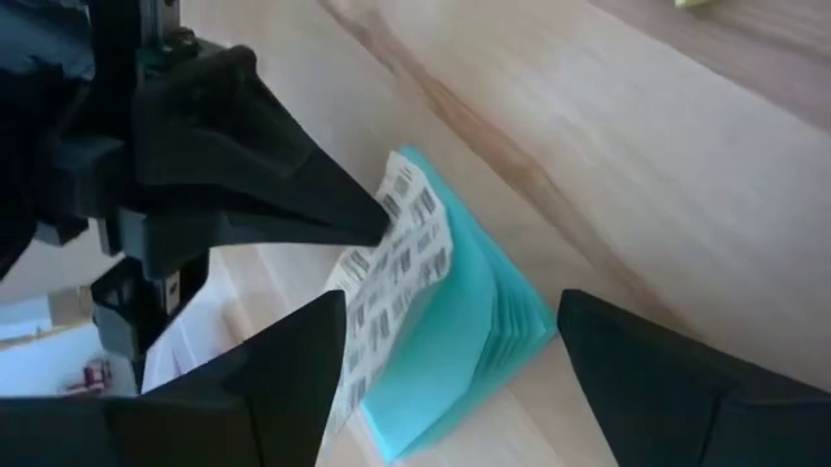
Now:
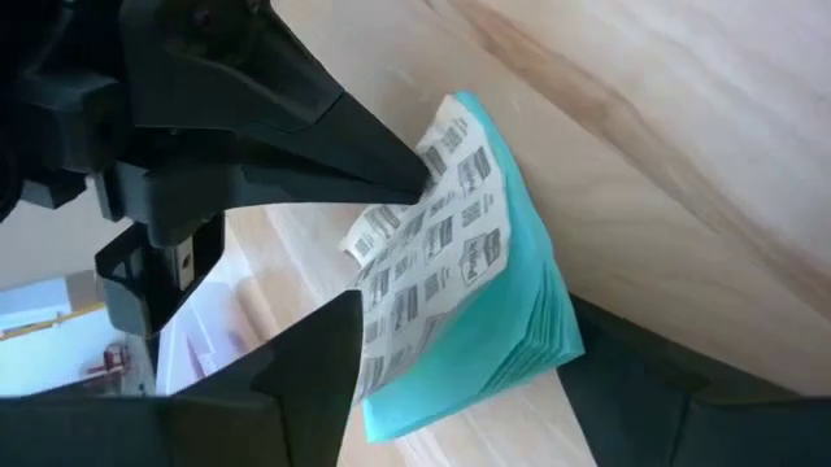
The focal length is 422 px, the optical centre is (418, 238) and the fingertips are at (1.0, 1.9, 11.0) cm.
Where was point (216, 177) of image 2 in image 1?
[203, 221]
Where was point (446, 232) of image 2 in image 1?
[405, 261]
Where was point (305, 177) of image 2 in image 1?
[281, 221]
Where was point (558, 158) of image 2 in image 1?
[491, 208]
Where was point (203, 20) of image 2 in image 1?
[198, 98]
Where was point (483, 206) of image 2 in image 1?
[432, 234]
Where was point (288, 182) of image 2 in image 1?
[267, 225]
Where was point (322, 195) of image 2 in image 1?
[295, 236]
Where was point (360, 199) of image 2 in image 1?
[329, 240]
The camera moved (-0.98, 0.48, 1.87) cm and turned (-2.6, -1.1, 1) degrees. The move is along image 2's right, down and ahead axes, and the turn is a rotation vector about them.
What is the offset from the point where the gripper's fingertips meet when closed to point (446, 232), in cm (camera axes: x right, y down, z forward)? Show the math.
In image 1: (405, 261)
Lens distortion: small
Without the rotation = (405, 261) rotated by (2.6, 1.1, -1) degrees = (413, 242)
Disparity in x = 413 - 446 = -33 px
Pixels from centre = 413 - 418 = -5 px
Depth = (focal length * move right - pixels from centre * move ahead) / disparity = (422 * (-0.98) - (-5) * 1.87) / (-33) = (-413.56 - (-9.35)) / (-33) = -404.21 / (-33) = 12.2 cm
Right of the camera = (x - centre x) * depth / focal length = (446 - 418) * 12.2 / 422 = 0.8 cm
Down from the camera = (y - centre y) * depth / focal length = (232 - 238) * 12.2 / 422 = -0.2 cm
From the fingertips = (right, down, depth) - fingertips = (0.8, -0.2, 12.2) - (1.0, 1.9, 11.0) = (-0.2, -2.1, 1.2) cm
Between the fingers? no
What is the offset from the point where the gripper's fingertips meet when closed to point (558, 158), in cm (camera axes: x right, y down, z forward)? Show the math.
In image 1: (491, 208)
Lens distortion: small
Without the rotation = (491, 208) rotated by (2.6, 1.1, -1) degrees = (499, 187)
Disparity in x = 499 - 558 = -59 px
Pixels from centre = 499 - 418 = 81 px
Depth = (focal length * move right - pixels from centre * move ahead) / disparity = (422 * (-0.98) - 81 * 1.87) / (-59) = (-413.56 - 151.47) / (-59) = -565.03 / (-59) = 9.6 cm
Right of the camera = (x - centre x) * depth / focal length = (558 - 418) * 9.6 / 422 = 3.2 cm
Down from the camera = (y - centre y) * depth / focal length = (158 - 238) * 9.6 / 422 = -1.8 cm
From the fingertips = (right, down, depth) - fingertips = (3.2, -1.8, 9.6) - (1.0, 1.9, 11.0) = (2.2, -3.7, -1.4) cm
Between the fingers? no
